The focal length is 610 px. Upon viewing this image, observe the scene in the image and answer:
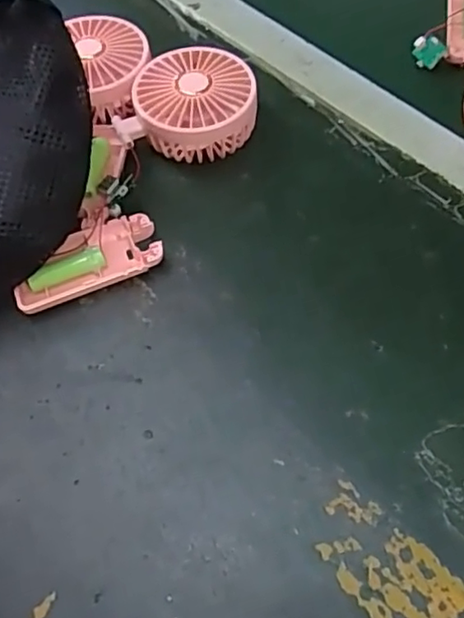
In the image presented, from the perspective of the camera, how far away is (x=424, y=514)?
0.317m

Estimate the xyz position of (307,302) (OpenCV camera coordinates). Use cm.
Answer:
(4.8, -0.5, 38.5)

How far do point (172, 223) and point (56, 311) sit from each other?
9.5cm

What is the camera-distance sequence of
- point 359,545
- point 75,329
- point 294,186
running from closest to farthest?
point 359,545
point 75,329
point 294,186

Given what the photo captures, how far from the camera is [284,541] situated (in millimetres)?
318

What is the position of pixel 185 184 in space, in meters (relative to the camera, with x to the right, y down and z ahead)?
(-0.033, -0.090, 0.436)

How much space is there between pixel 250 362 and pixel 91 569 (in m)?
0.139

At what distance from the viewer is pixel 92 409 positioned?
0.361 metres

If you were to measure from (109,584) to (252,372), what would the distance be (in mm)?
135

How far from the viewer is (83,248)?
39.8 centimetres

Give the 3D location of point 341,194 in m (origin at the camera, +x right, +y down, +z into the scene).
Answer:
(0.077, -0.081, 0.423)

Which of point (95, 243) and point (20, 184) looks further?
point (95, 243)

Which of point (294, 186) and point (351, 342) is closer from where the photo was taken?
point (351, 342)

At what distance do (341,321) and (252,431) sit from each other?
0.289 ft

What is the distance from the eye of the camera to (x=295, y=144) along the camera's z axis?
1.463 feet

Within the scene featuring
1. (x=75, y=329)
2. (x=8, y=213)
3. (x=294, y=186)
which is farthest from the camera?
(x=294, y=186)

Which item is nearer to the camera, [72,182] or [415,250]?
[72,182]

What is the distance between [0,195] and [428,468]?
28.2cm

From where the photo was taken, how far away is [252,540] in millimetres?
320

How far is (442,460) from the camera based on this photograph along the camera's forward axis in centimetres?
32.9

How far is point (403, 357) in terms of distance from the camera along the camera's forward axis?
1.181 ft

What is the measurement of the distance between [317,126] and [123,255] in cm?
17.5

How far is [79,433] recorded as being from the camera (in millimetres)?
355
